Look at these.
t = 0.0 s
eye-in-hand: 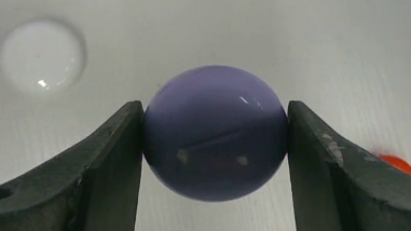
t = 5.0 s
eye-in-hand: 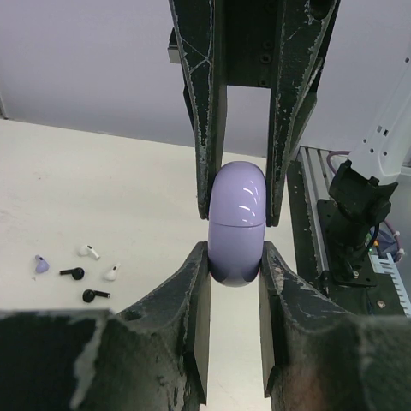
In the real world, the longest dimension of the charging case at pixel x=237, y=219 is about 46 millimetres.
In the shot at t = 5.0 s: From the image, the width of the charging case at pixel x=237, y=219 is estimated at 20 millimetres.
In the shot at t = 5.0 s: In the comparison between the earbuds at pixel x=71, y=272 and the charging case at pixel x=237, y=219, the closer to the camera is the charging case.
